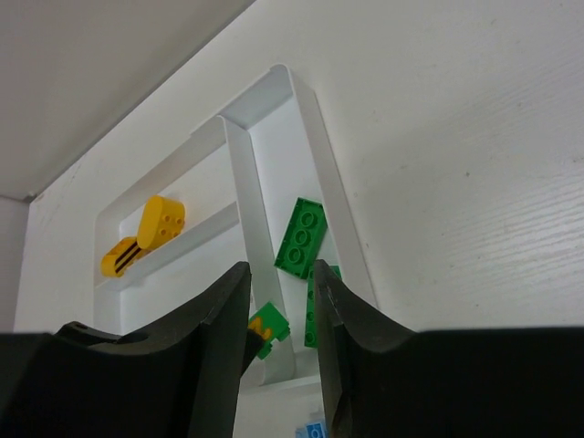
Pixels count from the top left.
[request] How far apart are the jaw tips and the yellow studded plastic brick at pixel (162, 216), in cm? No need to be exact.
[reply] Close to 29 centimeters.
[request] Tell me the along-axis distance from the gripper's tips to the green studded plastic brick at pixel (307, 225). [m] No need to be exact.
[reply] Estimated 0.11 meters.
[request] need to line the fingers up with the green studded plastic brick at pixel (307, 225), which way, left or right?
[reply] Going by the photo, right.
